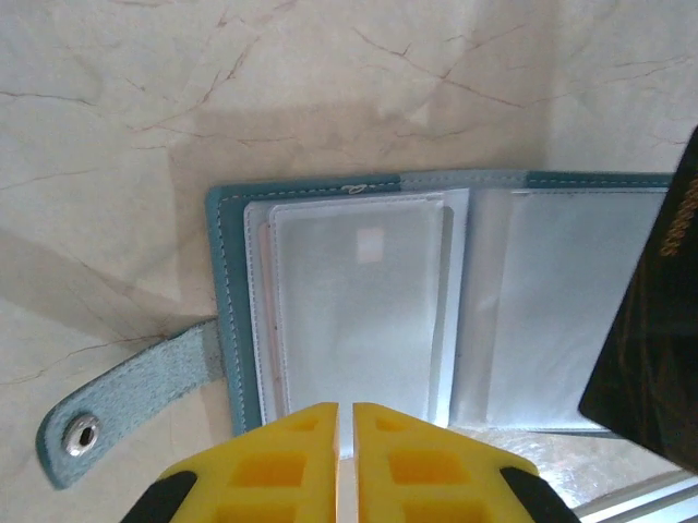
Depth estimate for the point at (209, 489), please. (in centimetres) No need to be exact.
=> roughly 6 cm
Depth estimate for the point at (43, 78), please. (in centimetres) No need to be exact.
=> roughly 10 cm
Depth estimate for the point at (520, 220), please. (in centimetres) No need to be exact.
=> roughly 14 cm
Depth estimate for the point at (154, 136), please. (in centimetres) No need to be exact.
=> roughly 11 cm
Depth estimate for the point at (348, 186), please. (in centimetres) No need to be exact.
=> roughly 13 cm
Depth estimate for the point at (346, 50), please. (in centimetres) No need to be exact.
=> roughly 12 cm
